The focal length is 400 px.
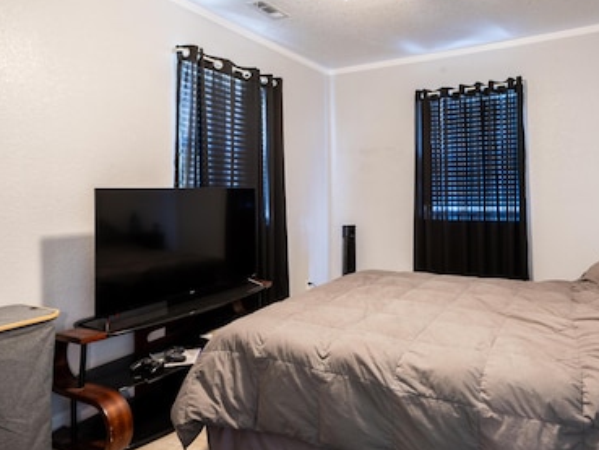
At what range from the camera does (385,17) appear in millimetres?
2991

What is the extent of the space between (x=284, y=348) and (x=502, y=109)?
3.00 metres

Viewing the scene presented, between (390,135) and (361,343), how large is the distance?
3089mm

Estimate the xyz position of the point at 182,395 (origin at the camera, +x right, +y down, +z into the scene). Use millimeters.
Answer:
(-447, 694, 1855)

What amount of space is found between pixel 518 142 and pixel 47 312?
3.50 metres

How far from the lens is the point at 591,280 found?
78.5 inches

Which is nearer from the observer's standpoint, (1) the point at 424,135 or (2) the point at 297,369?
(2) the point at 297,369

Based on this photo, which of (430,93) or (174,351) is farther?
(430,93)

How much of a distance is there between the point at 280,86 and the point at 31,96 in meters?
1.90

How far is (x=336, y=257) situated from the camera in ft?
15.2

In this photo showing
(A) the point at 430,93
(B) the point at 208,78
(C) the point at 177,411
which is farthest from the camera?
(A) the point at 430,93

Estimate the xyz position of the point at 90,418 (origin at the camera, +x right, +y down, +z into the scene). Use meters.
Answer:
(-1.13, 1.08, 2.67)

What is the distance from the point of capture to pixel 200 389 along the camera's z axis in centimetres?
181

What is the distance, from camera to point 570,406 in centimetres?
103

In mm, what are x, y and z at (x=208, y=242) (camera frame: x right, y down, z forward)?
(-570, 103, 2914)

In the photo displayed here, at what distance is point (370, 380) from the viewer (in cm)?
139

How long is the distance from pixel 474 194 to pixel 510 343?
2.48 meters

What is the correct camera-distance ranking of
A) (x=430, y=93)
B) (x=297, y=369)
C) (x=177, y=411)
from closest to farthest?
(x=297, y=369) < (x=177, y=411) < (x=430, y=93)

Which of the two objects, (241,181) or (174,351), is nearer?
(174,351)

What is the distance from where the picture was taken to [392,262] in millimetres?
4199

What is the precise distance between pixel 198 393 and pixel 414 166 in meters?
2.96

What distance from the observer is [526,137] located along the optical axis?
3.26m

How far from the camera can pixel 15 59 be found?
7.67ft
